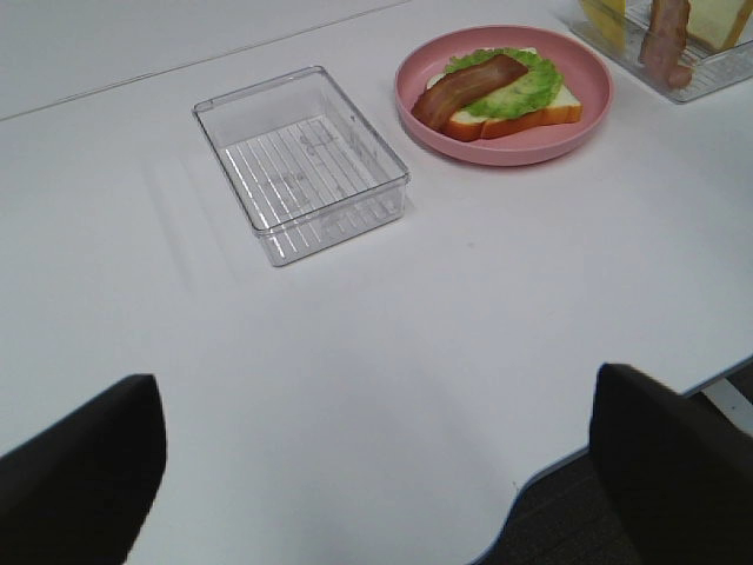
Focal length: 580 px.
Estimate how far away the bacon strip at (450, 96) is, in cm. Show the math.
Physical size ≈ 11.5 cm
Edge pixels: (418, 118), (511, 57)
Size in the image = √((511 - 418)² + (118 - 57)²) = 111 px
Distance from the camera = focal length × physical size / size in the image = 580 × 11.5 / 111 = 60.1 cm
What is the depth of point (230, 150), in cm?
57.3
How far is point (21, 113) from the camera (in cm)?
63.0
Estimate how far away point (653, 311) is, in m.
0.424
